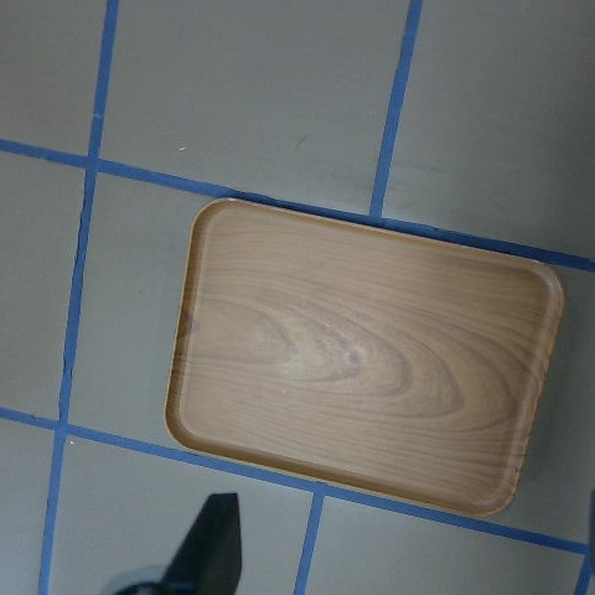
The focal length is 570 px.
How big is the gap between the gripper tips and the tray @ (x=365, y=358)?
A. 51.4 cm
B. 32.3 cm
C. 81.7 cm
B. 32.3 cm
